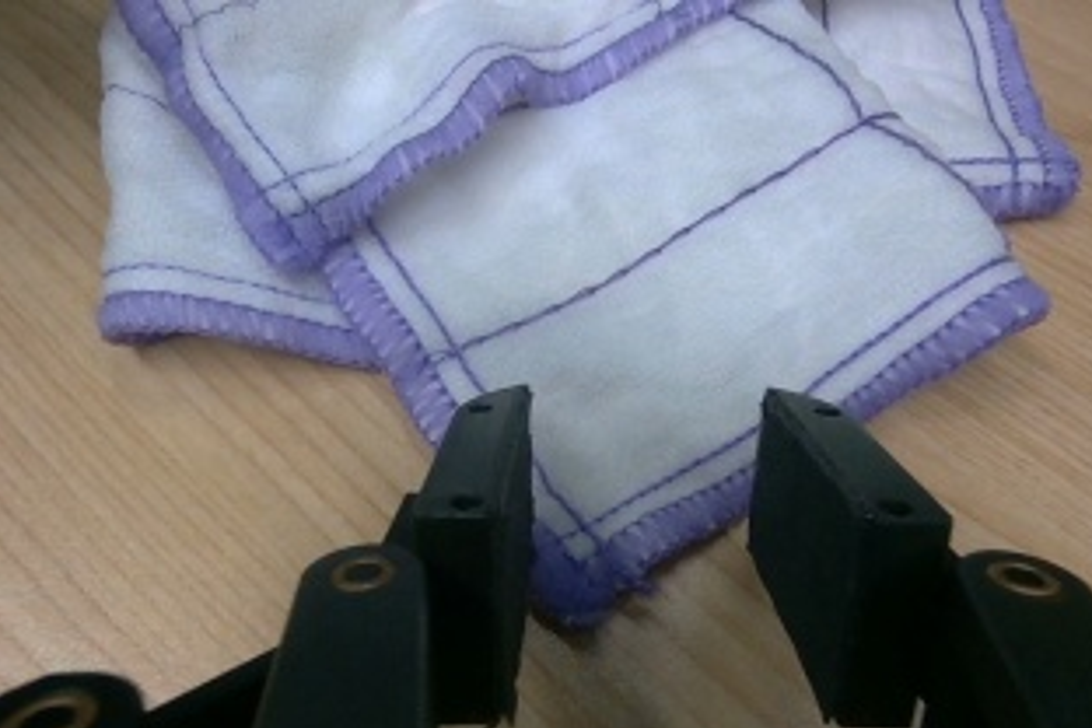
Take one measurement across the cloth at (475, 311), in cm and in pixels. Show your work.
Physical size ≈ 14.2 cm
Endpoints: (103, 311), (1044, 311)
Size in the image = 1044 - 103 = 941 px
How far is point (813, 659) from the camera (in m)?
0.078
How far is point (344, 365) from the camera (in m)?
0.124
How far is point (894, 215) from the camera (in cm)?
12.3
